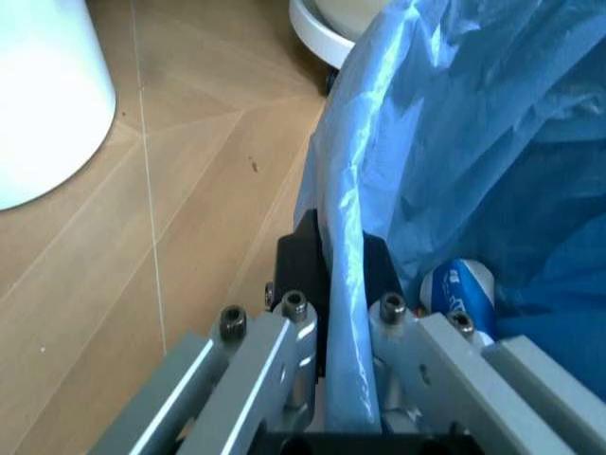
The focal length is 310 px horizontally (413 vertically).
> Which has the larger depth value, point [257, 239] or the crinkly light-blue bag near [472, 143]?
point [257, 239]
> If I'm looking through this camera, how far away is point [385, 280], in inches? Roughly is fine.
4in
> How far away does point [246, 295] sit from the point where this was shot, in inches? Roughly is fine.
19in
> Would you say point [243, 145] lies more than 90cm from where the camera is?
no
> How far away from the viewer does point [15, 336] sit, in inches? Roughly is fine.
17in
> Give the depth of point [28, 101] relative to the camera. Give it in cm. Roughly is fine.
44cm
